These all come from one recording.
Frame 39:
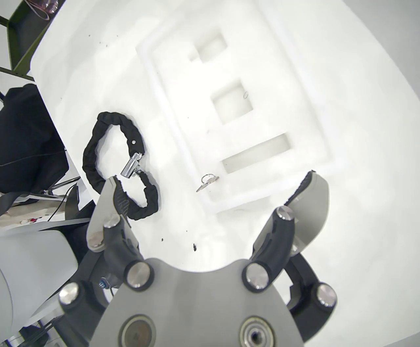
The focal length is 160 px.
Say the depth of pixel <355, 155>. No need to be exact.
~21 cm.
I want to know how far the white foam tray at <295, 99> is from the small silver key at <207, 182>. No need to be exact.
~17 cm.
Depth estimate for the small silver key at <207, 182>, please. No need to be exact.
~26 cm.
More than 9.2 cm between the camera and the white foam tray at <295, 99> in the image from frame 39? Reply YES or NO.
YES.
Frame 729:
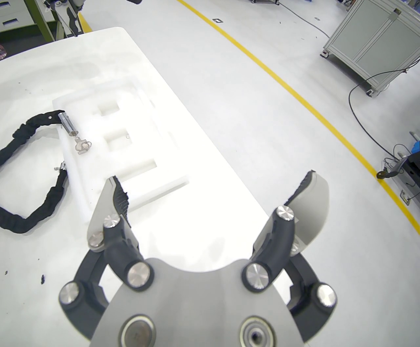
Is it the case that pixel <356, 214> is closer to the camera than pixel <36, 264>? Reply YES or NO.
NO.
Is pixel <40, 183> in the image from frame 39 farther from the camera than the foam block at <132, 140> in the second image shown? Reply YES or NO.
YES.
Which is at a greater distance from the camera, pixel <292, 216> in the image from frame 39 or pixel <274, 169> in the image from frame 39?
Pixel <274, 169> in the image from frame 39.
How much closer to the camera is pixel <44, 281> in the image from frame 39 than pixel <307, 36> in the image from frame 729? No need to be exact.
205 cm.
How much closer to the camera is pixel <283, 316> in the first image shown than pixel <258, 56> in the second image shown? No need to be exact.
173 cm.
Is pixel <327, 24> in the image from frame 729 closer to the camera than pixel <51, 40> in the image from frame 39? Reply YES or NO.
NO.
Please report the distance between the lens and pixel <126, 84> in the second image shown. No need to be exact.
~38 cm.
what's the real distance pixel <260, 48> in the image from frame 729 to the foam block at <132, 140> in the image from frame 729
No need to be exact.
~228 cm.
